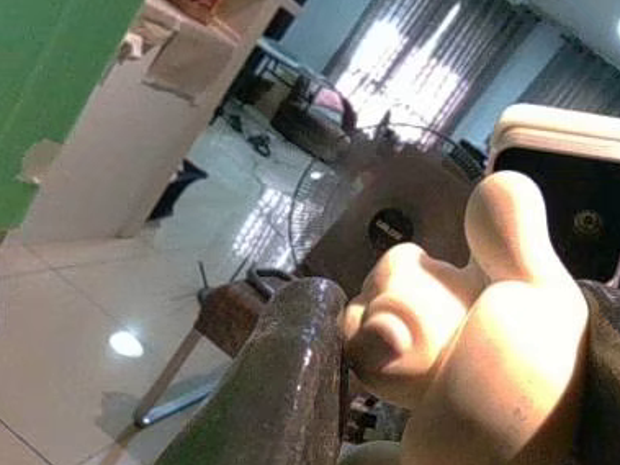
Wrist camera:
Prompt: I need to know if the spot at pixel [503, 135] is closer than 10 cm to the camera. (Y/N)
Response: N

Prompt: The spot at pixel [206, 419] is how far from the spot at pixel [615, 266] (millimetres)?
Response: 140

